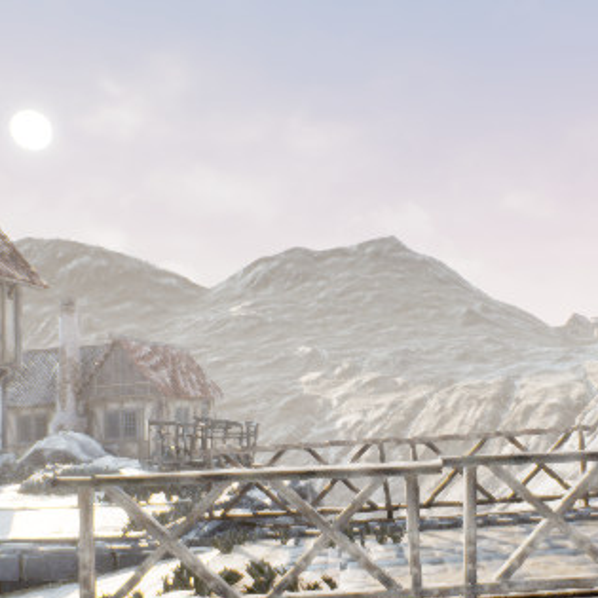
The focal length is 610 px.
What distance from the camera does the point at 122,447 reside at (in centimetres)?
2943

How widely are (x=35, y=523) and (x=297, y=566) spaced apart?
906 cm

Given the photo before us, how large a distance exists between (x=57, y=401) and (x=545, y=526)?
29.1 meters

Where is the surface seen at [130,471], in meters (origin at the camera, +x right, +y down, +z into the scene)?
(-5.00, 5.34, 18.51)

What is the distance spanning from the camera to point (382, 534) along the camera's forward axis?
24.0ft

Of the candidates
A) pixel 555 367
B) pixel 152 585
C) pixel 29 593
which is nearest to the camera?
pixel 152 585

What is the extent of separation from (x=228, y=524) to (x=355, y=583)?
11.2 feet

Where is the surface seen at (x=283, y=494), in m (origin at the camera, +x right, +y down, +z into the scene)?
(-0.10, 1.54, 4.60)

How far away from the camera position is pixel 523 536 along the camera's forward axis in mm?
7023

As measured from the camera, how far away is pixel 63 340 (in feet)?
100

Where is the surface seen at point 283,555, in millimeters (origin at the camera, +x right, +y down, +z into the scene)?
(-159, 3096, 7020)

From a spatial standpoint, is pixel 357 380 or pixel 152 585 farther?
pixel 357 380

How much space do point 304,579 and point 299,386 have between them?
238 ft

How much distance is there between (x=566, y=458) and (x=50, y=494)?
15.4 metres

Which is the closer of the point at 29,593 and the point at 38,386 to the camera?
the point at 29,593

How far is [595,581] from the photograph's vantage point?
168 inches

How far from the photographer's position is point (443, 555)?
6401 mm

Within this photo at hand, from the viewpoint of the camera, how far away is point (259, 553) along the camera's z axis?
23.7 feet

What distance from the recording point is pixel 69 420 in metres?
29.5

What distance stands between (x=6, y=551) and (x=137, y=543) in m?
1.86

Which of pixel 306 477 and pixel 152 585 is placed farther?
pixel 152 585

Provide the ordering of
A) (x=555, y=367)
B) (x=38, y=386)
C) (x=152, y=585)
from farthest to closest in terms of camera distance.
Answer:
(x=555, y=367) > (x=38, y=386) > (x=152, y=585)

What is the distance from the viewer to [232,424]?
14083 millimetres
